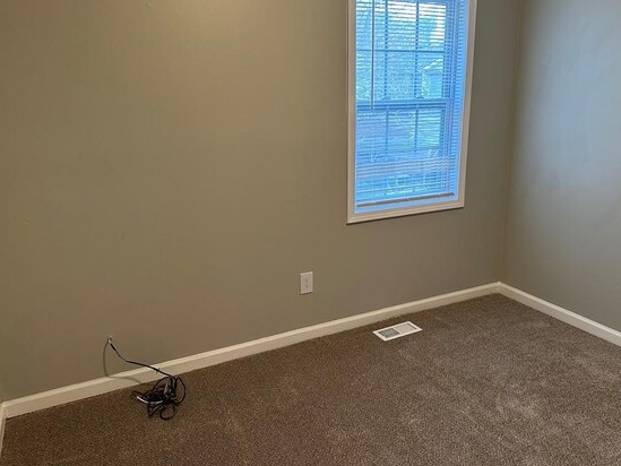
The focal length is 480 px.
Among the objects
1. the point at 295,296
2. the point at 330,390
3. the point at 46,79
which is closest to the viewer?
the point at 46,79

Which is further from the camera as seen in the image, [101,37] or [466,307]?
[466,307]

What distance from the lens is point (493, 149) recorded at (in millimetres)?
2974

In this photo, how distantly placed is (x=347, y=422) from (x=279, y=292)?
801 millimetres

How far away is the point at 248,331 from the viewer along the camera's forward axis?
2565mm

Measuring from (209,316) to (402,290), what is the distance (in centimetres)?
117

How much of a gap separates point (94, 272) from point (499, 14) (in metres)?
2.56

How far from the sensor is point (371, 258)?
2.79 m

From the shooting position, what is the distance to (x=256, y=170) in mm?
2353

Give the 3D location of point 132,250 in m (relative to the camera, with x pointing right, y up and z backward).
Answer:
(-0.80, -0.08, -2.21)

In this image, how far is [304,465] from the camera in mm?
1797

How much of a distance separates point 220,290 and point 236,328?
24 cm

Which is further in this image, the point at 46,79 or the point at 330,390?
the point at 330,390

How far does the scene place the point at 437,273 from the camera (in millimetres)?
3032

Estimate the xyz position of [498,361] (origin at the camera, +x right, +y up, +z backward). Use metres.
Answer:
(0.96, -0.65, -2.44)

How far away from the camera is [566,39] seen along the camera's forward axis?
2.56 meters

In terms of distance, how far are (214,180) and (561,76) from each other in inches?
78.0

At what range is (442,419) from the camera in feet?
6.62

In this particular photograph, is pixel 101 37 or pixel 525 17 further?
pixel 525 17

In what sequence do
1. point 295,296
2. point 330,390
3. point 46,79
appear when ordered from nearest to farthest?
1. point 46,79
2. point 330,390
3. point 295,296

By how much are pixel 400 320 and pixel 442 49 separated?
5.22ft

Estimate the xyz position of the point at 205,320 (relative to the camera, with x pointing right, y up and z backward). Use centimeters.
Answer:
(-52, -44, -245)

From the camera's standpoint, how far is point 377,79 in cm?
254
